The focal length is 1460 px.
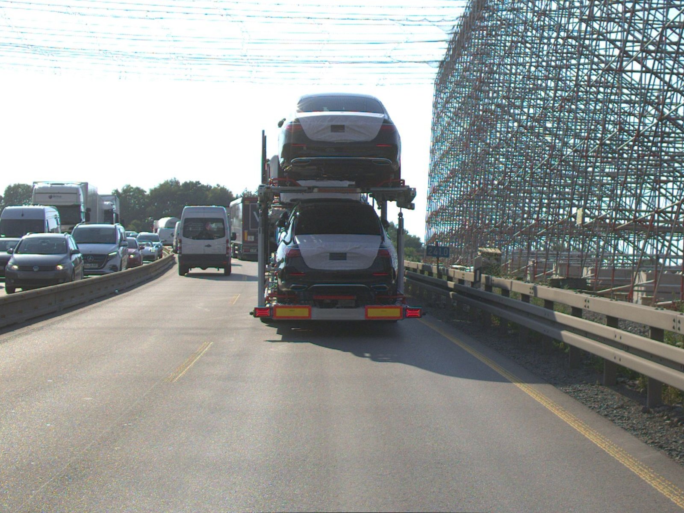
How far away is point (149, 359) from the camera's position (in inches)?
708

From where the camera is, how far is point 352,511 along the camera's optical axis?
8.20 m

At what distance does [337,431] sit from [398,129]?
10.6 m

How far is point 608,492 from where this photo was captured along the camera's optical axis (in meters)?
8.81

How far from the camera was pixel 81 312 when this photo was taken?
28.1 metres

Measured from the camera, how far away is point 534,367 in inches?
679

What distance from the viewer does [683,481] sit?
359 inches

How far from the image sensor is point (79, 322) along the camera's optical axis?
2524cm

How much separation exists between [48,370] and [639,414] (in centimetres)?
684

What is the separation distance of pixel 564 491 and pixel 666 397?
4450mm

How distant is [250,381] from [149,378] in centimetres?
111

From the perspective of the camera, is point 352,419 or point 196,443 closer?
point 196,443

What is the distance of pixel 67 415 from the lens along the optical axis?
12.3m

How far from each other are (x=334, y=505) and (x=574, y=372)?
28.6ft

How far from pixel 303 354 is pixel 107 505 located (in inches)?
422

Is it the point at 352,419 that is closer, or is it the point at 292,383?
the point at 352,419

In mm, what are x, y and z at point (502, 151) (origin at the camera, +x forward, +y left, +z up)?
(72855, -8000, 5198)

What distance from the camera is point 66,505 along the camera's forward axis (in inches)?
328

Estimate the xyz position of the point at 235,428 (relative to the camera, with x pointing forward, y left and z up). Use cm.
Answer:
(1174, 85, -137)

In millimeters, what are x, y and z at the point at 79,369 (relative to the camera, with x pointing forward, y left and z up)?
(16447, 2939, -1258)

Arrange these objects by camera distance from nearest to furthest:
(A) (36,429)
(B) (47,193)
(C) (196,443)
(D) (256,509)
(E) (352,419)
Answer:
1. (D) (256,509)
2. (C) (196,443)
3. (A) (36,429)
4. (E) (352,419)
5. (B) (47,193)

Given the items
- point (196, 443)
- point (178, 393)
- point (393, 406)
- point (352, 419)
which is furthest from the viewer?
point (178, 393)

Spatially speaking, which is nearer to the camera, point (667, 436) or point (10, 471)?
point (10, 471)
